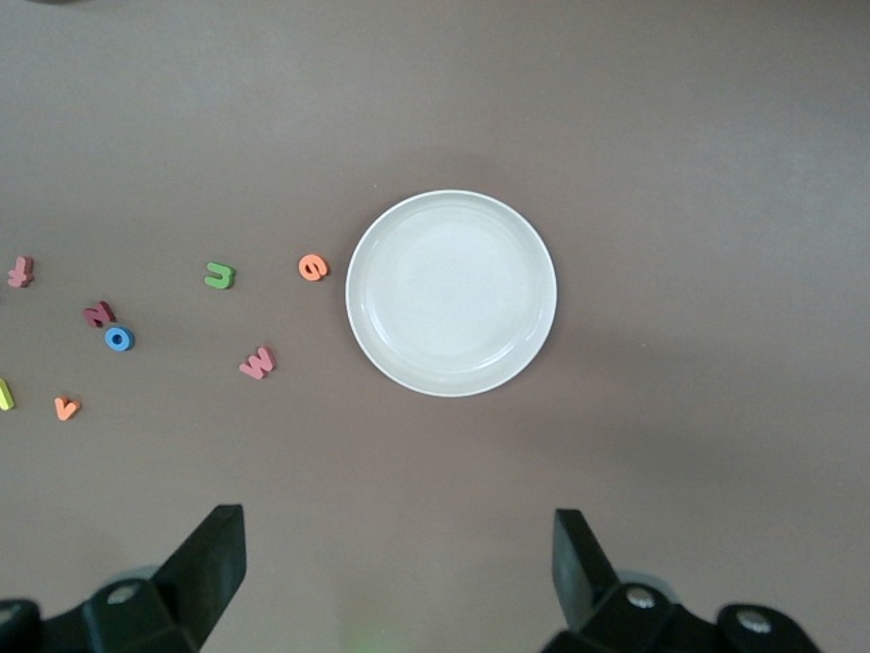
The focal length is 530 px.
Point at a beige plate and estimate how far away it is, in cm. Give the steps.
Position in the image: (450, 291)
Edge pixels: (345, 293), (556, 293)
Apparent size = 556 - 345 = 211 px
Actual size ≈ 20.0 cm
Distance from the camera = focal length · actual size / apparent size = 530 · 20.0 / 211 = 50.2 cm
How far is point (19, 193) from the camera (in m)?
0.514
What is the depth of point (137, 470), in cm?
58.9
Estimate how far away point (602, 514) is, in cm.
57.6
